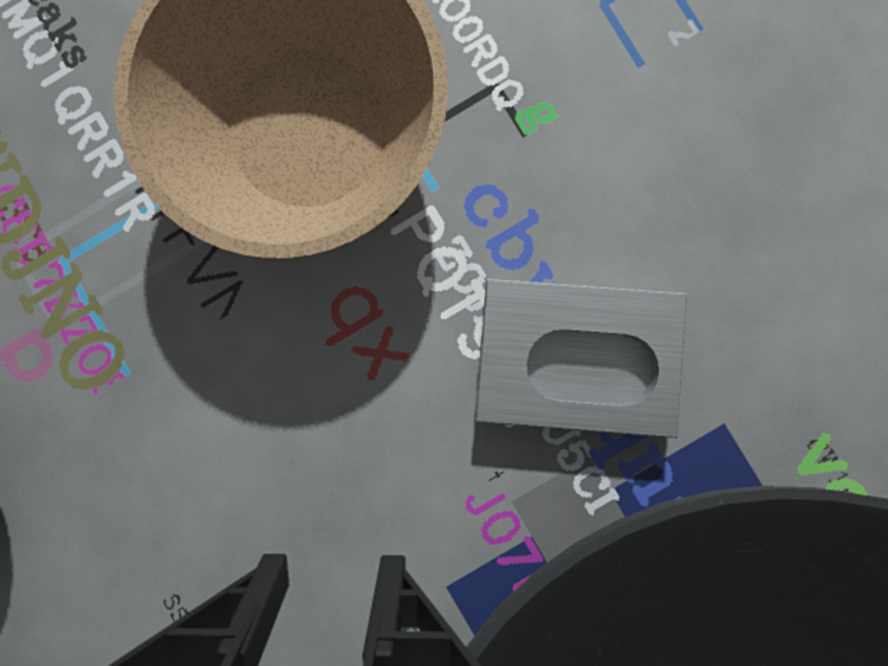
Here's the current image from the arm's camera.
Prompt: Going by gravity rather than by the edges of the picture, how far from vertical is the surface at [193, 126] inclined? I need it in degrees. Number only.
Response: 36

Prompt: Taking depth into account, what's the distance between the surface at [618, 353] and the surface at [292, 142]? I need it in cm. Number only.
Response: 15.1

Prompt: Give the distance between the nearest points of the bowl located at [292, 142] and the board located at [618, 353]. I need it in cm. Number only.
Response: 4.4

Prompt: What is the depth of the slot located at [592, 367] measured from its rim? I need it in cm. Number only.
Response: 1.0

